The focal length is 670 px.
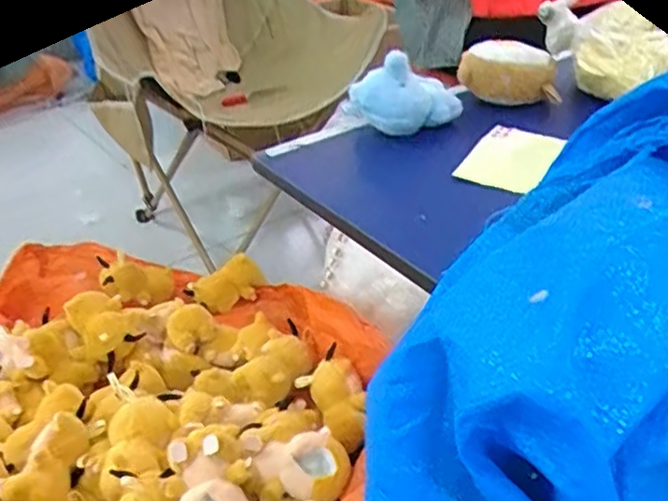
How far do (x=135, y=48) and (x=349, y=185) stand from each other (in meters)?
1.085

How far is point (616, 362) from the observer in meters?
0.279

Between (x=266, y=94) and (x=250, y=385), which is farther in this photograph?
(x=266, y=94)

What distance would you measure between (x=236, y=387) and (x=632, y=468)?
829 millimetres

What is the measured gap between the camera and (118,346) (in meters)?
1.099

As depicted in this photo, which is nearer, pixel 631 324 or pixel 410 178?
pixel 631 324

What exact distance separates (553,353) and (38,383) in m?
0.970

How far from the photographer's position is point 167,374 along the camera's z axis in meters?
1.094

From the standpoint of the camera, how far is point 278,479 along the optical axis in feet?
2.754

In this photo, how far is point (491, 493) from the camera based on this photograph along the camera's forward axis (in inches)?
12.19

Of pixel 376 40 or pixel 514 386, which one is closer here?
pixel 514 386

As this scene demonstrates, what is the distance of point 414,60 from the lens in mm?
1707

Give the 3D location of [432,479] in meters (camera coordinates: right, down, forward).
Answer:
(0.053, 0.124, 0.364)

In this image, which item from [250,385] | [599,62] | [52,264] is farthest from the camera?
[52,264]

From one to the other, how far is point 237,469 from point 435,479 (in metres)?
0.505

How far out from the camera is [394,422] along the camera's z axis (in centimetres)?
36.8

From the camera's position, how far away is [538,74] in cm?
72.7

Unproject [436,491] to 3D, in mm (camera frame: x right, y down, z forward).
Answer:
(56, 130, 364)

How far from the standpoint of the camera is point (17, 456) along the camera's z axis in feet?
3.039

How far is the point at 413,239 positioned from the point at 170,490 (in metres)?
0.425

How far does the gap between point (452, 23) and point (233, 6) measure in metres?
0.531

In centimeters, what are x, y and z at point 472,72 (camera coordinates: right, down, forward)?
(15.2, -19.5, 73.9)

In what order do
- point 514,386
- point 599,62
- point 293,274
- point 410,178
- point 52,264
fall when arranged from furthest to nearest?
point 293,274, point 52,264, point 410,178, point 599,62, point 514,386
